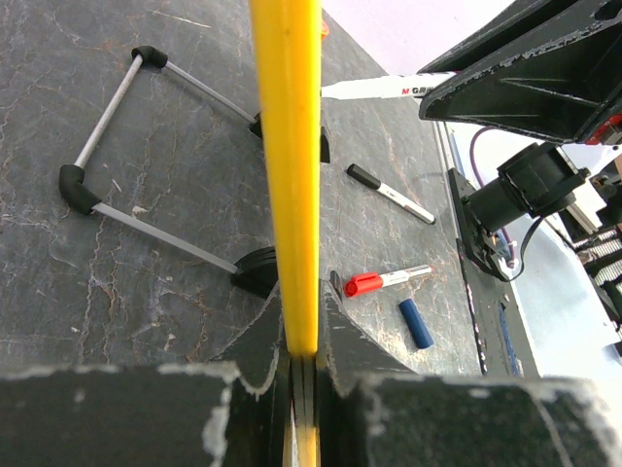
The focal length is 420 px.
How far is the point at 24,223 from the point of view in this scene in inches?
7.16

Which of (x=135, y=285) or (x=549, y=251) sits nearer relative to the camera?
(x=135, y=285)

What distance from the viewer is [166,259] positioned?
22.2 cm

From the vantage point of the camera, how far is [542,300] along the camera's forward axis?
0.644 m

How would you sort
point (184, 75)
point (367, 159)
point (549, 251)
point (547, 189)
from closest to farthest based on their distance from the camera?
point (184, 75) → point (367, 159) → point (547, 189) → point (549, 251)

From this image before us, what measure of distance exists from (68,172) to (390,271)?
0.263 metres

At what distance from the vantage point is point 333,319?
0.107 meters

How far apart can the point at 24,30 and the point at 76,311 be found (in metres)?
0.172

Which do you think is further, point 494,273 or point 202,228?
point 494,273

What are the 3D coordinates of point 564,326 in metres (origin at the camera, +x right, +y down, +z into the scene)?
(0.394, 0.144, 0.649)

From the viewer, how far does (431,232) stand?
1.603ft

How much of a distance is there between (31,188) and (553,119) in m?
0.254

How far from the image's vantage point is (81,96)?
24.0 centimetres

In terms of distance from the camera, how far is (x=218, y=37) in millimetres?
386

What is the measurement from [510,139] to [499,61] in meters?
0.776

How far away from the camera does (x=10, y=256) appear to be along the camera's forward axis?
17.1 cm

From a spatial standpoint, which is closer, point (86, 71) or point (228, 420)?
point (228, 420)

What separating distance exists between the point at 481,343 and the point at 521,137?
0.603 m

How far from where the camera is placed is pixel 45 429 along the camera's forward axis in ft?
0.102

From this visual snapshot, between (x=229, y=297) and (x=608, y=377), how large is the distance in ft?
2.315

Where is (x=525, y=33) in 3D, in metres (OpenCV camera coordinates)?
(0.098, -0.091, 0.191)

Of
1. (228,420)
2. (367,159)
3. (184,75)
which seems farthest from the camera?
(367,159)

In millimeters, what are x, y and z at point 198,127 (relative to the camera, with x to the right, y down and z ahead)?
(-79, -75, 298)
